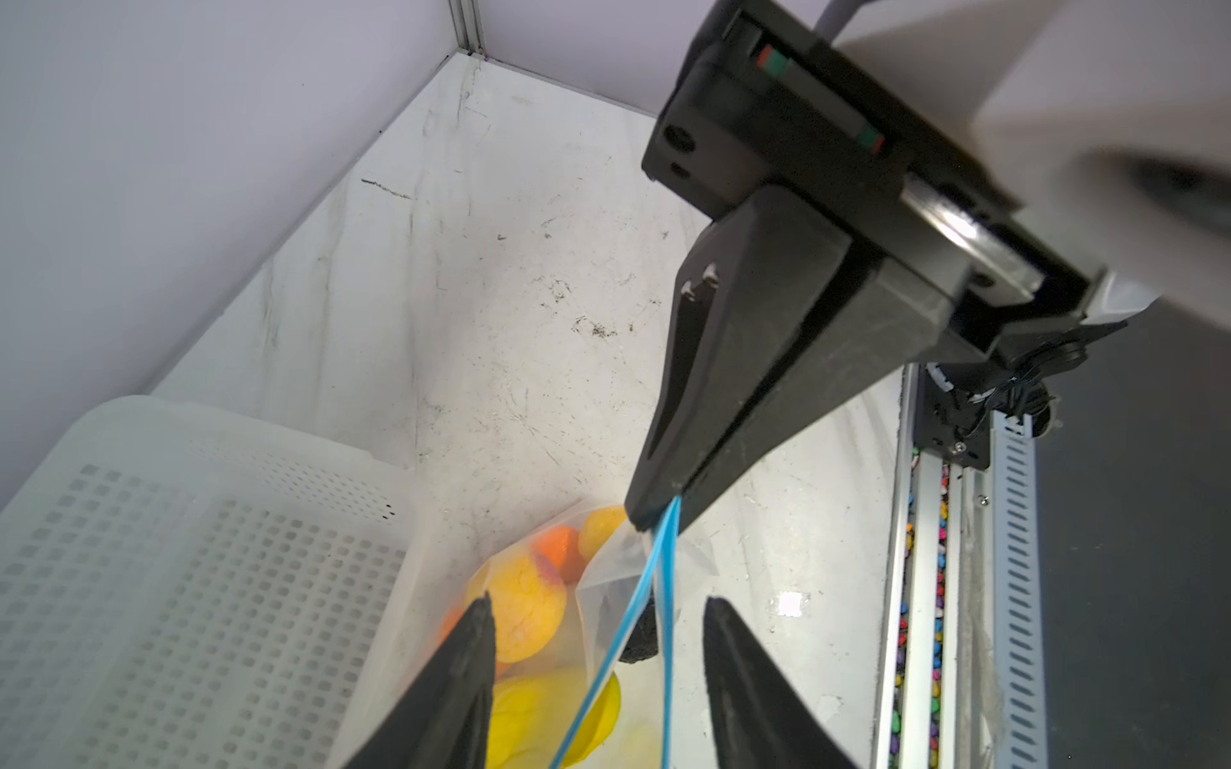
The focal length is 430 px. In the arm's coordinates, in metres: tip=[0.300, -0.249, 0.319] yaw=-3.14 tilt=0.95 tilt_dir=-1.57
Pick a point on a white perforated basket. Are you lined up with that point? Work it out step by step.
White perforated basket: pixel (207, 540)
Where the gripper would land if it went straight down: (594, 626)
Offset right in the image ≈ -0.328 m
Offset up in the image ≈ 0.062 m
Image right, in the arm's axes = (cos(yaw), sin(yaw)) = (cos(-3.14), sin(-3.14)) = (-1.000, -0.002)
Image up, in the arm's axes = (-sin(yaw), cos(yaw)) = (0.002, -1.000)
Move = offset right * image right + offset up * image up = -0.328 * (-1.000, -0.002) + 0.062 * (0.002, -1.000) = (0.328, -0.061) m
Target = tip + move = (0.300, -0.249) + (0.328, -0.061) = (0.628, -0.310) m
Length of the move = sqrt(0.328^2 + (-0.061)^2) = 0.334 m
Lined up (within 0.02 m)? 0.334 >= 0.02, so no
